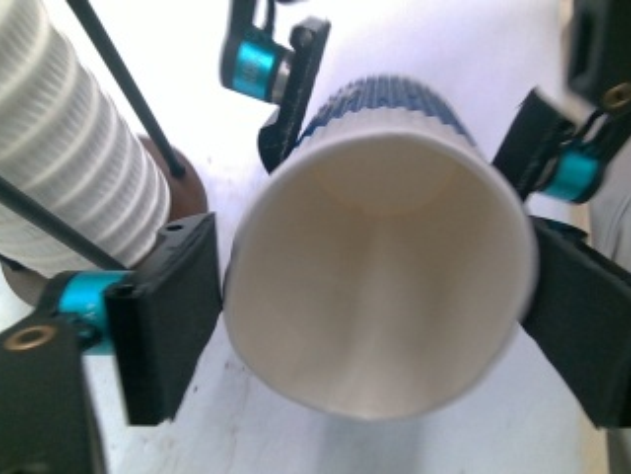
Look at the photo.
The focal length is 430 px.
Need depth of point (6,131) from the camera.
I'd say 13.0cm.
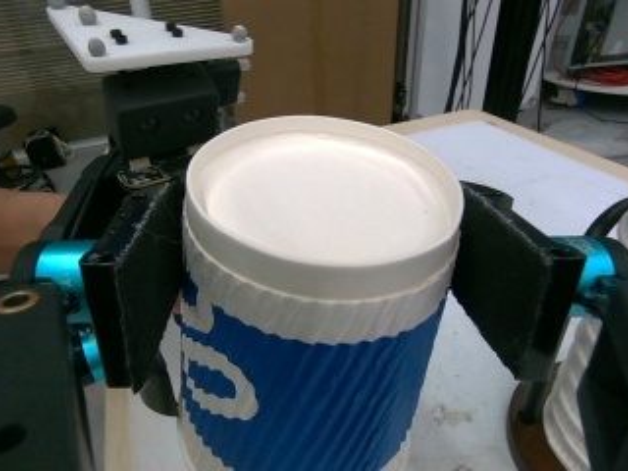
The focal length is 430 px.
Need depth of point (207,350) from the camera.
I'd say 9.2cm.
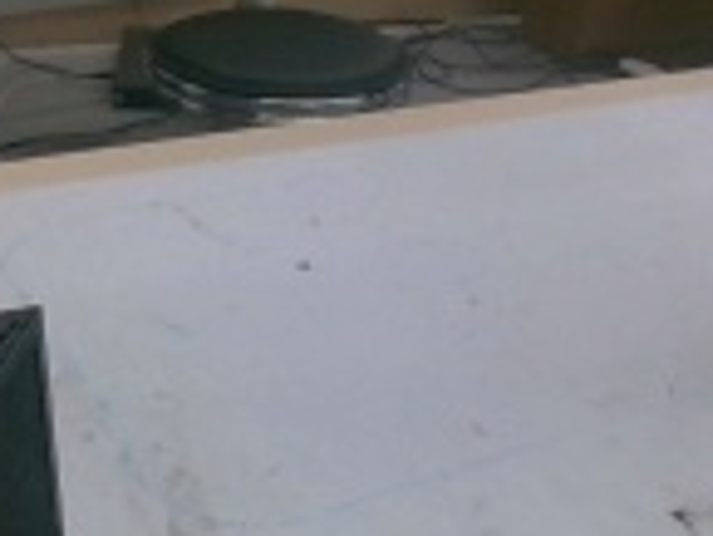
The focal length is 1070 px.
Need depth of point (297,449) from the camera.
I'd say 27.3cm.
